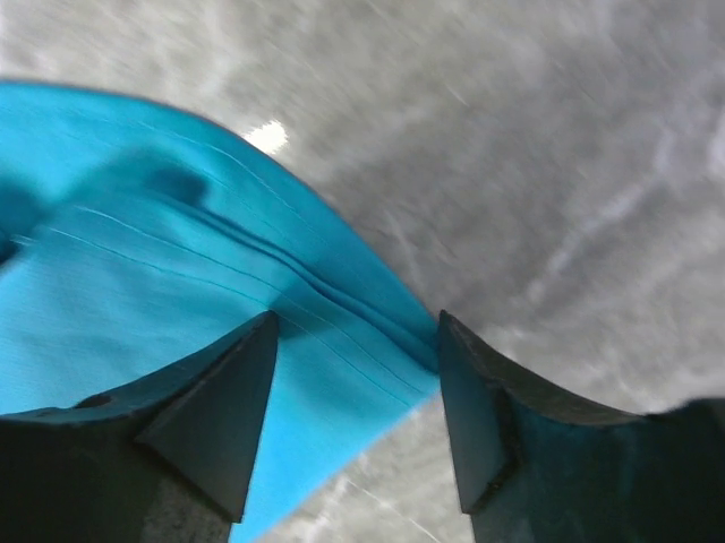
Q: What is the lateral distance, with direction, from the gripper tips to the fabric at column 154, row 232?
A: Left by 2.4 in
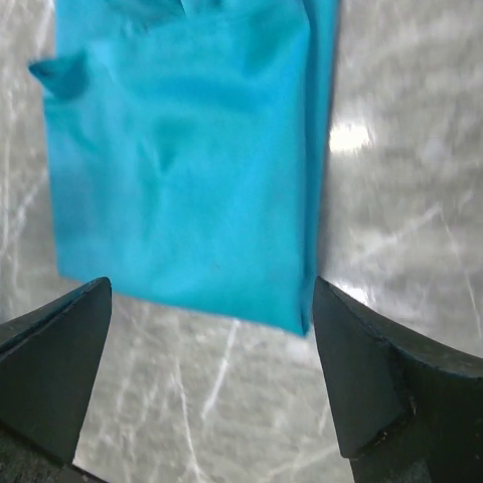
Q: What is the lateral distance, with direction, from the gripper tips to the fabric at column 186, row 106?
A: Left by 0.7 in
